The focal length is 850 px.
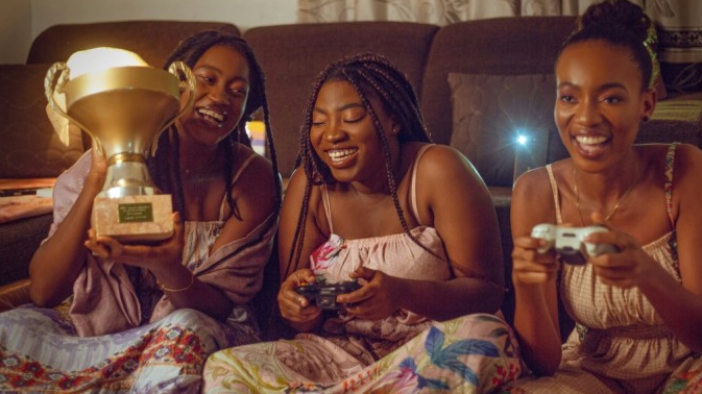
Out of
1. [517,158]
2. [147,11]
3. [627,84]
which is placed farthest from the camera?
[147,11]

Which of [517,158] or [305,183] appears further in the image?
[517,158]

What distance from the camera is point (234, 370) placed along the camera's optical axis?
1469mm

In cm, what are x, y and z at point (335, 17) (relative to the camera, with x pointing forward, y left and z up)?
(326, 6, 69)

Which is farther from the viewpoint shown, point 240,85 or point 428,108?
point 428,108

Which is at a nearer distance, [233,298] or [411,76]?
[233,298]

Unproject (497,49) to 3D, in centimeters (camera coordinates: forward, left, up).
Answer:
(273, -47, 48)

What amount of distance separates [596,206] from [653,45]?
0.35 metres

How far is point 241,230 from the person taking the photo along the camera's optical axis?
69.5 inches

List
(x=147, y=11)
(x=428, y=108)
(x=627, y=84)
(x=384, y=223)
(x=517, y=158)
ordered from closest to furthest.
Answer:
(x=627, y=84) < (x=384, y=223) < (x=517, y=158) < (x=428, y=108) < (x=147, y=11)

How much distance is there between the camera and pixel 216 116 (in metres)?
1.72

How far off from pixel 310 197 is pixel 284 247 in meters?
0.12

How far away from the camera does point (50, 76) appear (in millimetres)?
1451

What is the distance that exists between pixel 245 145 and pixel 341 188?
305mm

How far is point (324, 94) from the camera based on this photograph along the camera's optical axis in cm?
169

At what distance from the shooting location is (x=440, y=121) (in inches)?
108

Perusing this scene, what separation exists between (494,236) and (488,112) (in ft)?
3.19

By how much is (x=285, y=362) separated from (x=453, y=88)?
1.38 metres

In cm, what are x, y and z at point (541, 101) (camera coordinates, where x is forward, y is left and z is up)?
(249, -56, 28)

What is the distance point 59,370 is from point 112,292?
0.62 feet

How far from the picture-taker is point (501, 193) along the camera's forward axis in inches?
91.8

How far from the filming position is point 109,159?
141 centimetres

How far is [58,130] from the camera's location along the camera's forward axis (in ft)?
5.29
